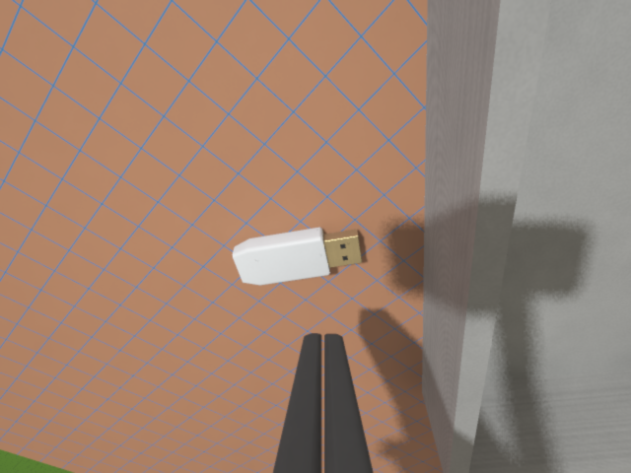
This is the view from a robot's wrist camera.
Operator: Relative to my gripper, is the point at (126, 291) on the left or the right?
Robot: left
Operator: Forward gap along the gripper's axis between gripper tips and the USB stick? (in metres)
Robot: 0.034 m
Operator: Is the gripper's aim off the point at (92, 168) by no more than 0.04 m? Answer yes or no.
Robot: no
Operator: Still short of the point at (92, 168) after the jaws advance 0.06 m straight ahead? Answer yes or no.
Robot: no
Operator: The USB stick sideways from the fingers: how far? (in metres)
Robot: left: 0.010 m
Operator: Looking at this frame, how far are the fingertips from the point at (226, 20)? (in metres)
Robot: 0.090 m
